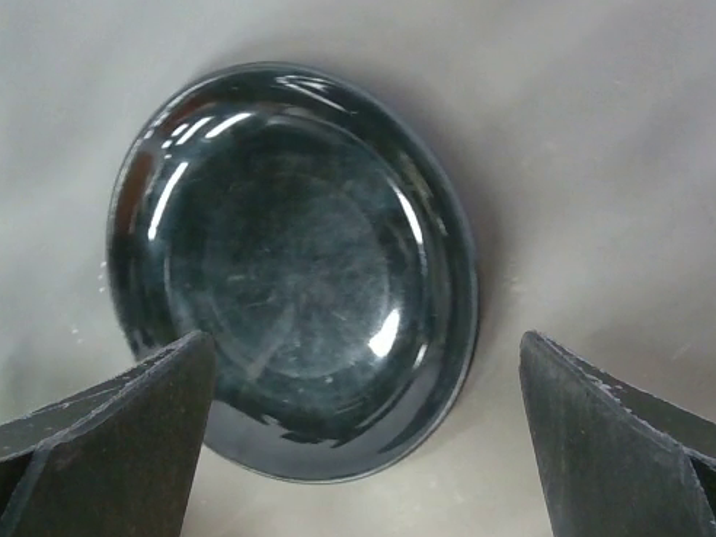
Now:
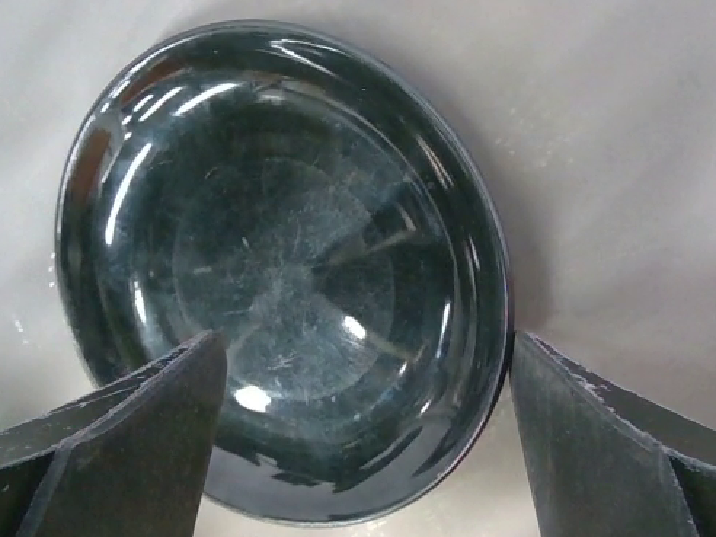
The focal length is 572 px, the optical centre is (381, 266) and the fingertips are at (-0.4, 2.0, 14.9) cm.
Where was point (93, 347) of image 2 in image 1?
[139, 343]
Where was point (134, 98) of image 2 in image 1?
[172, 127]
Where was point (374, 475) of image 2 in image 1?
[371, 429]
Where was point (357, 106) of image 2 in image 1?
[348, 126]
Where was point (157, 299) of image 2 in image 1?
[191, 296]
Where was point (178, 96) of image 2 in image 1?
[206, 125]
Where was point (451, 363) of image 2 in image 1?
[434, 334]
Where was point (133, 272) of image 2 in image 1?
[170, 274]
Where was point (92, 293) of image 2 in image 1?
[136, 294]
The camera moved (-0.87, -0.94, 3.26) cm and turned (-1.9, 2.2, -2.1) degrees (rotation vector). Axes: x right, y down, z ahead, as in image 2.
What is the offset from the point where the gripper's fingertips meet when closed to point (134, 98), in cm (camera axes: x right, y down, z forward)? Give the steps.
Same point in image 1: (172, 127)
Lens distortion: small, but there's too little parallax to triangulate reliably
Estimated depth ≈ 16.6 cm
Right of the camera = (x - centre x) × depth / focal length = (134 - 381) × 16.6 / 572 = -7.2 cm
Down from the camera = (y - centre y) × depth / focal length = (98 - 266) × 16.6 / 572 = -4.9 cm
From the fingertips = (right, down, depth) - fingertips = (-7.2, -4.9, 16.6) - (-0.4, 2.0, 14.9) = (-6.8, -6.9, 1.7) cm
If I closed now, would that point be between the fingertips? no
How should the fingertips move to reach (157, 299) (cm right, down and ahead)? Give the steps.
Same point in image 1: (191, 296)
Lens distortion: small
With the camera's turn undone = (191, 296) rotated by (1.9, -2.2, 2.1) degrees = (166, 270)
Disparity in y = 270 - 299 = -29 px
Pixels from centre = 270 - 266 = 4 px
Depth = (focal length × move down - pixels from centre × move ahead) / disparity = (572 × (-0.94) - 4 × 3.26) / (-29) = (-537.68 - 13.04) / (-29) = -550.72 / (-29) = 19.0 cm
Right of the camera = (x - centre x) × depth / focal length = (157 - 381) × 19.0 / 572 = -7.4 cm
Down from the camera = (y - centre y) × depth / focal length = (299 - 266) × 19.0 / 572 = 1.1 cm
From the fingertips = (right, down, depth) - fingertips = (-7.4, 1.1, 19.0) - (-0.4, 2.0, 14.9) = (-7.0, -0.9, 4.1) cm
If I closed now, would that point be between the fingertips? no
